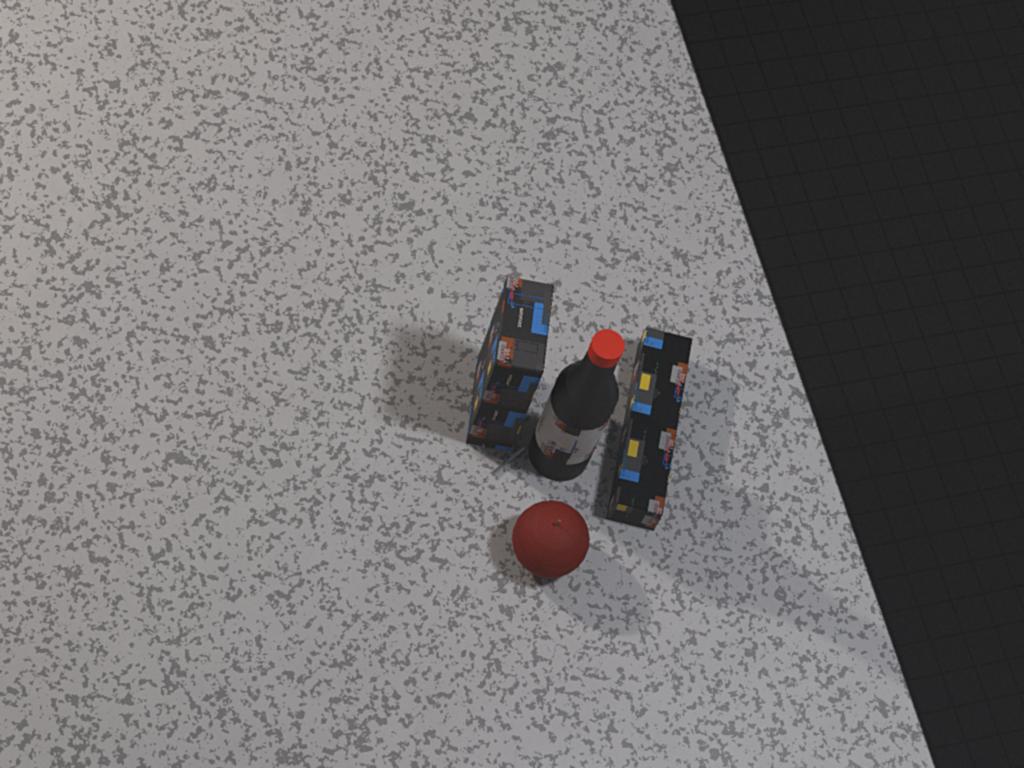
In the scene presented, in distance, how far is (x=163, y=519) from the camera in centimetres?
236.3

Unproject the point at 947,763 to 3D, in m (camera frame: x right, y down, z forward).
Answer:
(0.565, 0.492, 3.315)

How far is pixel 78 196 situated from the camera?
249.8 centimetres

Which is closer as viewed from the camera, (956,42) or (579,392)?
(579,392)

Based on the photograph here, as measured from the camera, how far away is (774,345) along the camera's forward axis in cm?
256.1

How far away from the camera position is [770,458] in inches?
98.54

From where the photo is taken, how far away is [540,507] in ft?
7.775

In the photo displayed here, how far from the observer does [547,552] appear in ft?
7.716

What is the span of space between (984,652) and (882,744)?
1046 mm

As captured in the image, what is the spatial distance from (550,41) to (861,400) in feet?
3.405

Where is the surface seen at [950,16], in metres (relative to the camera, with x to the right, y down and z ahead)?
(0.663, -0.555, 3.861)

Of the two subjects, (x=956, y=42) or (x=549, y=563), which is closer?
(x=549, y=563)

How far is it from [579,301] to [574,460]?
0.205 metres

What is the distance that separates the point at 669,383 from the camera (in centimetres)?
247.4

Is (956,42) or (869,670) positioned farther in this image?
(956,42)

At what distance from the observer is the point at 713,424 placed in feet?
8.231

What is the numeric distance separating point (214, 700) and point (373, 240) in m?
0.506
